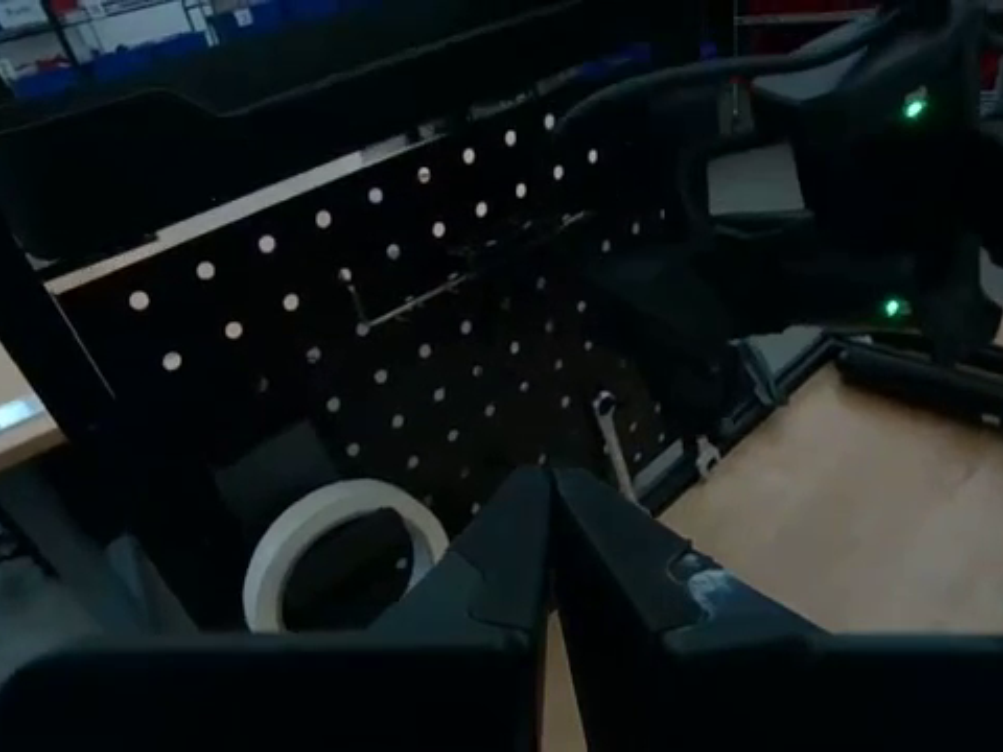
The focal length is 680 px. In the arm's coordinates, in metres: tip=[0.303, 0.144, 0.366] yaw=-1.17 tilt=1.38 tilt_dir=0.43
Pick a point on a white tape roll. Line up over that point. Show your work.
White tape roll: pixel (345, 500)
Going straight down, the gripper lands: below the picture
Gap right in the picture ≈ -0.093 m
Gap up in the picture ≈ 0.151 m
Picture right, in the arm's axes = (cos(yaw), sin(yaw)) = (cos(-1.17), sin(-1.17)) = (0.390, -0.921)
Picture up, in the arm's axes = (-sin(yaw), cos(yaw)) = (0.921, 0.390)
Move = gap right × picture right + gap up × picture up = -0.093 × (0.390, -0.921) + 0.151 × (0.921, 0.390) = (0.103, 0.145) m
Target = tip + move = (0.303, 0.144) + (0.103, 0.145) = (0.406, 0.289) m
Length of the move = √(0.103² + 0.145²) = 0.178 m
Lined up before moving (within 0.02 m)? 0.178 ≥ 0.02, so no
